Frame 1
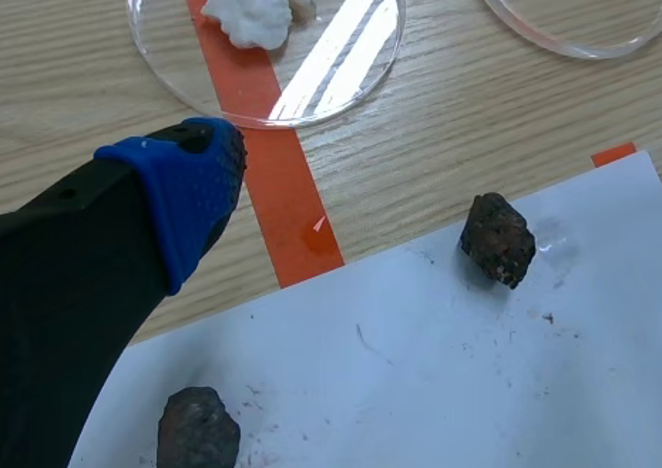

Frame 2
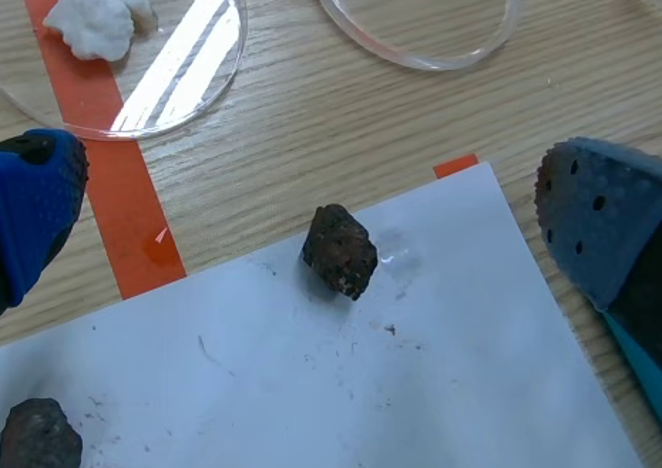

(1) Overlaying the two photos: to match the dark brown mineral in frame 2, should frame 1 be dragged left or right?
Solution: left
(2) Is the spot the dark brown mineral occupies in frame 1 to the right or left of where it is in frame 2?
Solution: right
